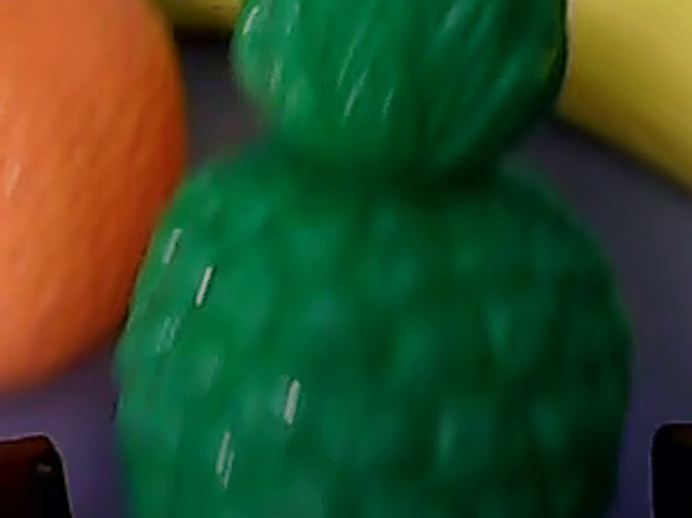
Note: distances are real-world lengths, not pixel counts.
| distance between the spot at pixel 369,54 and the spot at pixel 672,130 | 3.4in |
| far object the spot at pixel 639,230 vs the spot at pixel 494,179 | the spot at pixel 639,230 |
| further back: the spot at pixel 369,54 or the spot at pixel 672,130 | the spot at pixel 672,130 |
| the spot at pixel 466,105 depth | 4.5in |
